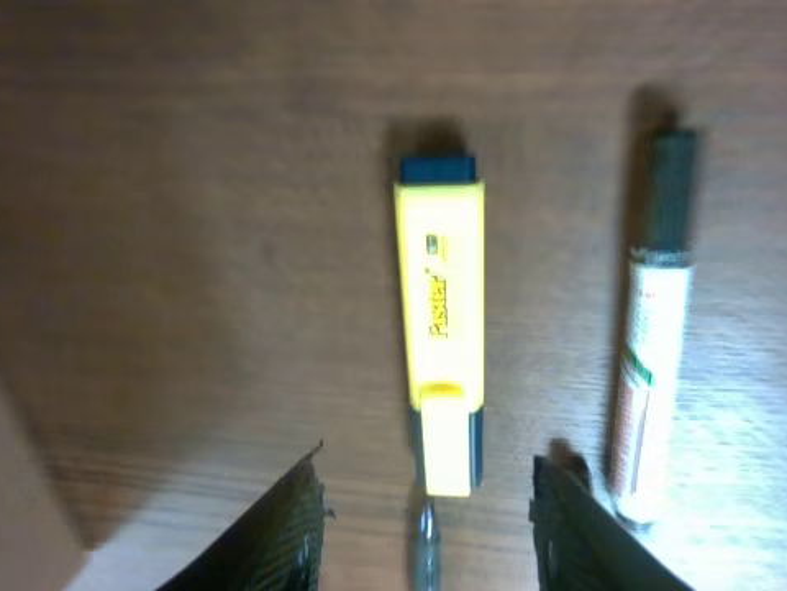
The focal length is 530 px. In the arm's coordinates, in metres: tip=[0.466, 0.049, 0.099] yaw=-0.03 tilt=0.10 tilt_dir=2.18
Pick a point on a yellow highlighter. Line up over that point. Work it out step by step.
Yellow highlighter: pixel (440, 189)
Where the gripper would land: (446, 321)
Gap right in the picture: about -0.002 m
Gap up in the picture: about 0.041 m
Picture right, in the arm's axes = (cos(yaw), sin(yaw)) = (cos(-0.03), sin(-0.03)) = (1.000, -0.030)
Picture up, in the arm's axes = (-sin(yaw), cos(yaw)) = (0.030, 1.000)
Move = gap right * picture right + gap up * picture up = -0.002 * (1.000, -0.030) + 0.041 * (0.030, 1.000) = (-0.001, 0.041) m
Goal = tip + move = (0.466, 0.049) + (-0.001, 0.041) = (0.465, 0.090) m
Length of the move = sqrt((-0.001)^2 + 0.041^2) = 0.041 m
Lined up before the move (within 0.02 m)? 0.041 >= 0.02, so no
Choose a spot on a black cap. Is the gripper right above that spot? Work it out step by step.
Black cap: pixel (673, 156)
Where the gripper would land: (446, 321)
Gap right in the picture: about 0.062 m
Gap up in the picture: about 0.051 m
Picture right, in the arm's axes = (cos(yaw), sin(yaw)) = (cos(-0.03), sin(-0.03)) = (1.000, -0.030)
Picture up, in the arm's axes = (-sin(yaw), cos(yaw)) = (0.030, 1.000)
Move = gap right * picture right + gap up * picture up = 0.062 * (1.000, -0.030) + 0.051 * (0.030, 1.000) = (0.064, 0.049) m
Goal = tip + move = (0.466, 0.049) + (0.064, 0.049) = (0.530, 0.098) m
Length of the move = sqrt(0.064^2 + 0.049^2) = 0.081 m
Lined up (within 0.02 m)? 0.081 >= 0.02, so no
